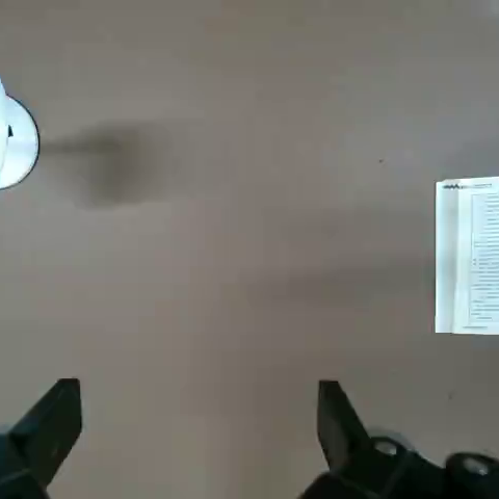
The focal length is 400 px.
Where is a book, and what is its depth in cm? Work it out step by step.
Position in the image: (495, 226)
Opposite edges: (494, 177), (494, 333)
Apparent span = 333 - 177 = 156 px
Real span ~ 23.5 cm
Depth = focal length * real span / apparent span = 400 * 23.5 / 156 = 60.3 cm
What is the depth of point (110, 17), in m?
0.572
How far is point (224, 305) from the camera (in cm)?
62.9
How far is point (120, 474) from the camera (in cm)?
66.4
